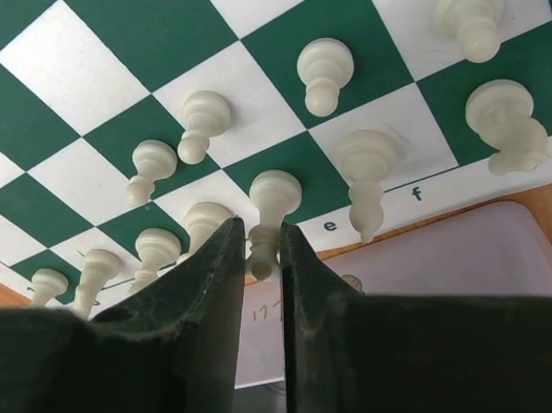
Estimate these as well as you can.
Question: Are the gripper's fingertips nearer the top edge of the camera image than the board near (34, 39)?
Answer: No.

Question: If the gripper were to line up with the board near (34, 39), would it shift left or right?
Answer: Left.

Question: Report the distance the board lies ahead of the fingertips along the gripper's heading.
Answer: 3.9 centimetres.

